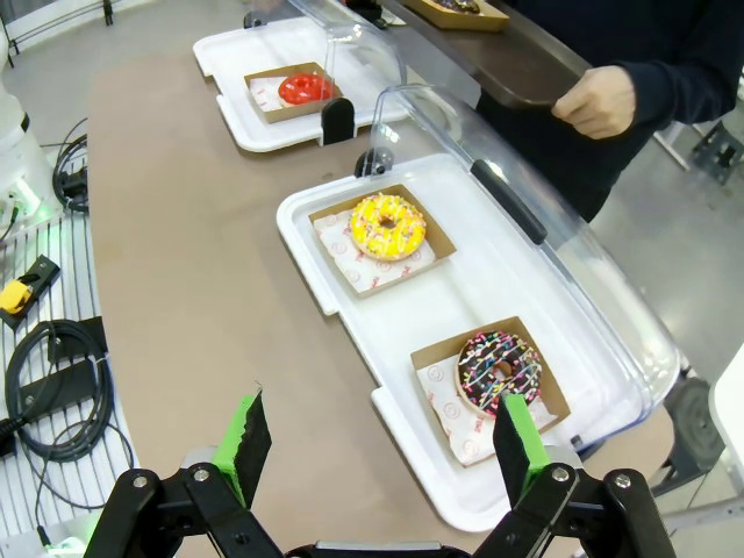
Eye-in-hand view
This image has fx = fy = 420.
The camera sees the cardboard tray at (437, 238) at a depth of 52.6cm.
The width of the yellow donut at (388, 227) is 9.1cm.
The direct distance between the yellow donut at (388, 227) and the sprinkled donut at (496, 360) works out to 21.1cm.
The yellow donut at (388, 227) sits 52.0cm from the camera.
